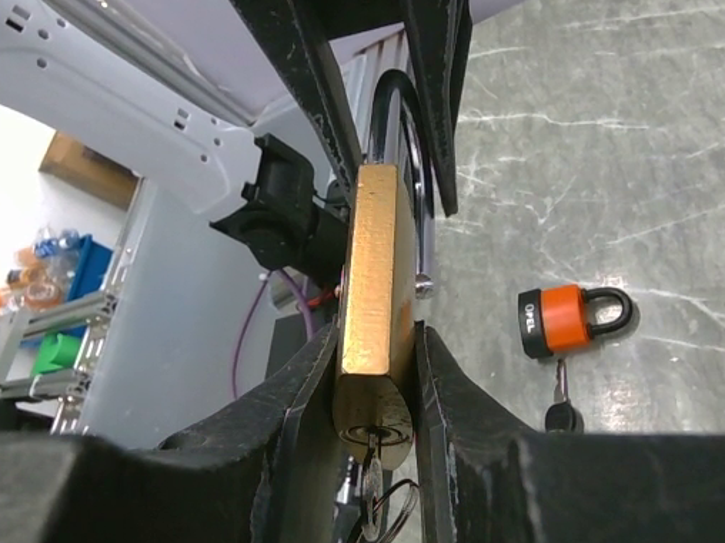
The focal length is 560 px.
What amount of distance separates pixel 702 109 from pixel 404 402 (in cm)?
37.8

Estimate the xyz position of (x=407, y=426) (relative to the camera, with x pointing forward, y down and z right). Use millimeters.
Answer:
(120, 33, 10)

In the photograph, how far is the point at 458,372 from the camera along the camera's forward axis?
0.344 feet

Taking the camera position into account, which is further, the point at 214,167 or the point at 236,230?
the point at 236,230

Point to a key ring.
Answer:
(383, 513)

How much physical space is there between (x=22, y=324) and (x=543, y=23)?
94.6cm

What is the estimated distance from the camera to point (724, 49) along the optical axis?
1.260 ft

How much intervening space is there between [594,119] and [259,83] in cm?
48.9

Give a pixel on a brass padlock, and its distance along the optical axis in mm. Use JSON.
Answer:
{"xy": [368, 300], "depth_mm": 109}

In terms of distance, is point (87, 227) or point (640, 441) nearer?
point (640, 441)

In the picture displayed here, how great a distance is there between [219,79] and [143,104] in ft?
1.374

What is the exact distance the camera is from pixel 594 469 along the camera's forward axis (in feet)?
0.104

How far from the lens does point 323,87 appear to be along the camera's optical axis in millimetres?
172

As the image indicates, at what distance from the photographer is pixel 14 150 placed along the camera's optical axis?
2.153m

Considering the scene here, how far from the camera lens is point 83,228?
7.454 feet

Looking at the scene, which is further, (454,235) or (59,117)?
(454,235)

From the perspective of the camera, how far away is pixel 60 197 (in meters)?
2.232

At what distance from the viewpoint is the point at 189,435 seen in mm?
78

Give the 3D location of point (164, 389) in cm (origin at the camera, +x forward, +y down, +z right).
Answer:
(67.3, 13.9, -23.0)
